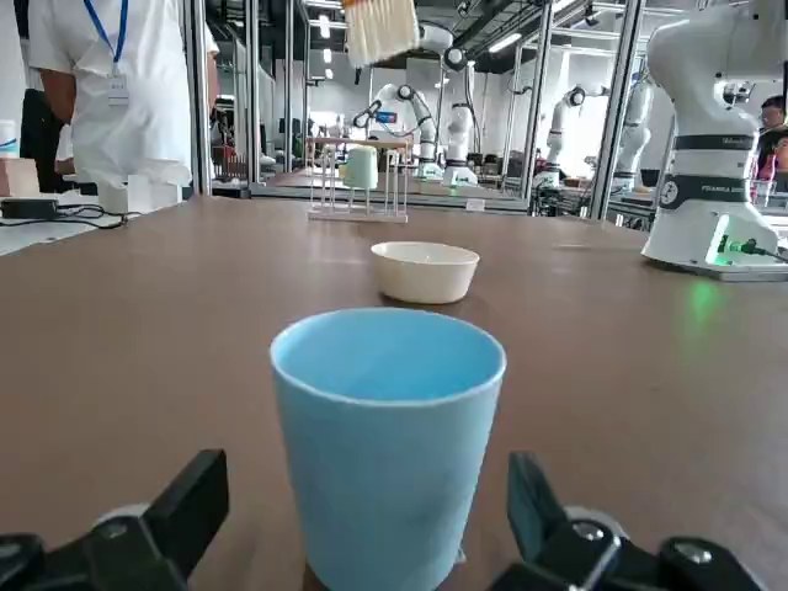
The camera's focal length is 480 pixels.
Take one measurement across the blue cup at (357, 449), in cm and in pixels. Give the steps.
Physical size ≈ 6.2 cm
Opposite edges: (287, 449), (484, 449)
Size in pixels = 484 - 287 = 197 px
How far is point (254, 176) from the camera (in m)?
2.173
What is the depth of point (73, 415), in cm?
25.8
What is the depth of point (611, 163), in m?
1.452
